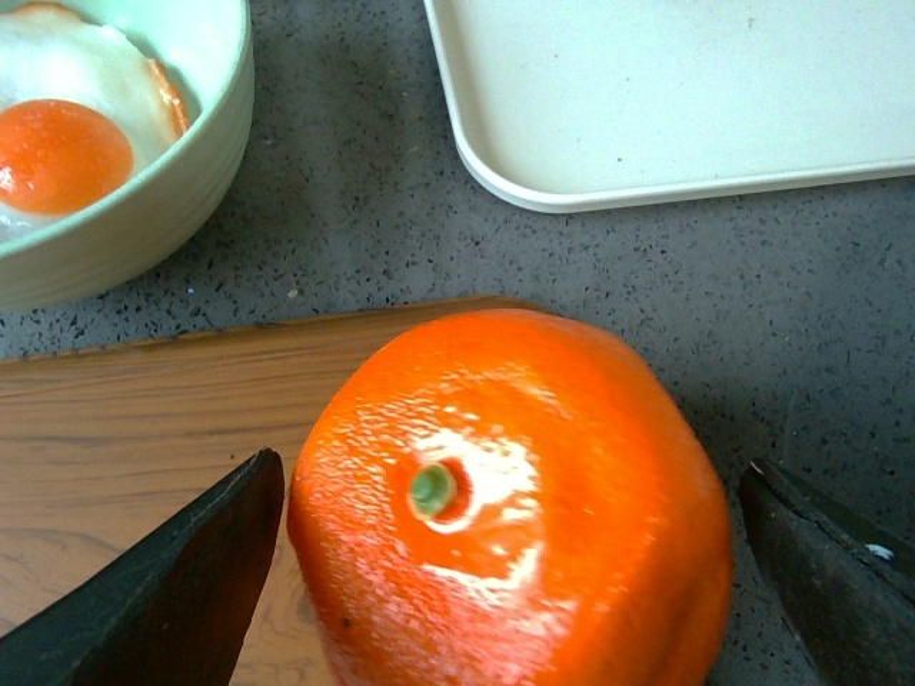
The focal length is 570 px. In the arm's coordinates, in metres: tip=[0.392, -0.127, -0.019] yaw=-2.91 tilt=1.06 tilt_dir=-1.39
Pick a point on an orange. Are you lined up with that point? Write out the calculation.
Orange: pixel (509, 506)
Spot straight below the gripper: (505, 471)
Offset right in the picture ≈ -0.004 m
Offset up in the picture ≈ -0.012 m
Picture right, in the arm's axes = (cos(yaw), sin(yaw)) = (cos(-2.91), sin(-2.91)) = (-0.973, -0.230)
Picture up, in the arm's axes = (-sin(yaw), cos(yaw)) = (0.230, -0.973)
Move = offset right × picture right + offset up × picture up = -0.004 × (-0.973, -0.230) + (-0.012) × (0.230, -0.973) = (0.001, 0.013) m
Goal = tip + move = (0.392, -0.127) + (0.001, 0.013) = (0.393, -0.114) m
Distance to move = √(0.001² + 0.013²) = 0.013 m
Lined up (within 0.02 m)? 0.013 < 0.02, so yes
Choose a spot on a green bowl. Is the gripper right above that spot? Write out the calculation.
Green bowl: pixel (106, 243)
Spot straight below the gripper: (505, 471)
Offset right in the picture ≈ -0.085 m
Offset up in the picture ≈ 0.048 m
Picture right, in the arm's axes = (cos(yaw), sin(yaw)) = (cos(-2.91), sin(-2.91)) = (-0.973, -0.230)
Picture up, in the arm's axes = (-sin(yaw), cos(yaw)) = (0.230, -0.973)
Move = offset right × picture right + offset up × picture up = -0.085 × (-0.973, -0.230) + 0.048 × (0.230, -0.973) = (0.094, -0.027) m
Goal = tip + move = (0.392, -0.127) + (0.094, -0.027) = (0.486, -0.154) m
Distance to move = √(0.094² + (-0.027)²) = 0.098 m
Lined up (within 0.02 m)? 0.098 ≥ 0.02, so no
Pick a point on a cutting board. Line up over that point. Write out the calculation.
Cutting board: pixel (119, 432)
Spot straight below the gripper: (505, 471)
Offset right in the picture ≈ -0.087 m
Offset up in the picture ≈ 0.019 m
Picture right, in the arm's axes = (cos(yaw), sin(yaw)) = (cos(-2.91), sin(-2.91)) = (-0.973, -0.230)
Picture up, in the arm's axes = (-sin(yaw), cos(yaw)) = (0.230, -0.973)
Move = offset right × picture right + offset up × picture up = -0.087 × (-0.973, -0.230) + 0.019 × (0.230, -0.973) = (0.089, 0.002) m
Goal = tip + move = (0.392, -0.127) + (0.089, 0.002) = (0.481, -0.125) m
Distance to move = √(0.089² + 0.002²) = 0.089 m
Already lined up (within 0.02 m)? 0.089 ≥ 0.02, so no
